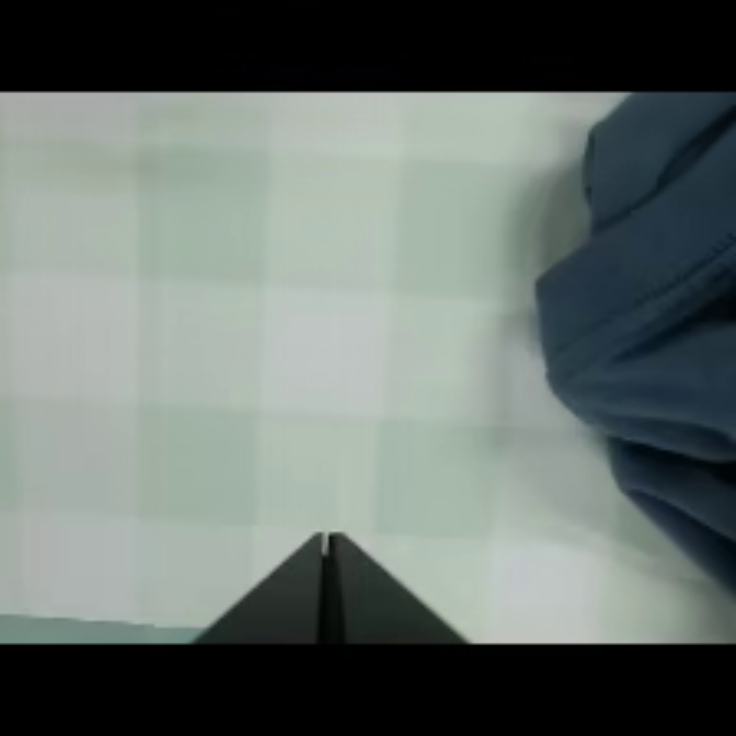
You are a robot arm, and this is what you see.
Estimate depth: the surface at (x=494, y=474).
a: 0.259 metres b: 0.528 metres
a
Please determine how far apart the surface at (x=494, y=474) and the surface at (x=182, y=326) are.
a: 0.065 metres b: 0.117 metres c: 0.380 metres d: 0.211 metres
b
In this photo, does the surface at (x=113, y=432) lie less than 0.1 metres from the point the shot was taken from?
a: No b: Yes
a
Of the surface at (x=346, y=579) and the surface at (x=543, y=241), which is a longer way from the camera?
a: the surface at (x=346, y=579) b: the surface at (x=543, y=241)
b
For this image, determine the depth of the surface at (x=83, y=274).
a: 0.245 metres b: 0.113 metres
a
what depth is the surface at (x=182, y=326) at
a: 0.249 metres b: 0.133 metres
a
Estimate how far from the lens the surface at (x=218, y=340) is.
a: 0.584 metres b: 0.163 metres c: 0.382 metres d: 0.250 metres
d
